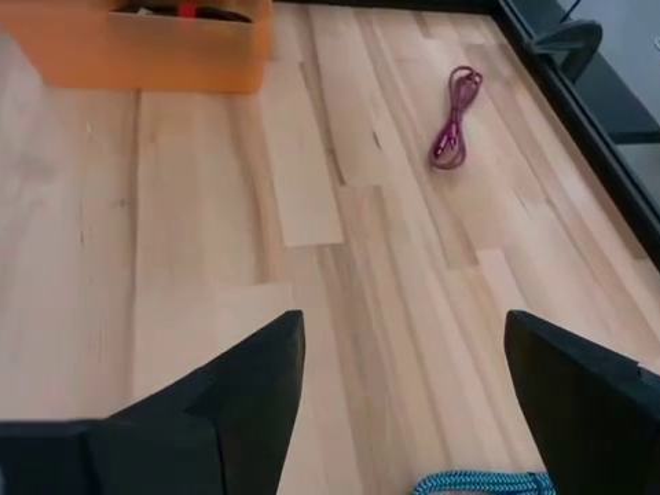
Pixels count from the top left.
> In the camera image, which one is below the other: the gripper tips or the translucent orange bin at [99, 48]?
the gripper tips
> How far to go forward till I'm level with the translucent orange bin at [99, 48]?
roughly 250 millimetres
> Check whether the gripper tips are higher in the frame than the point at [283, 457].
yes
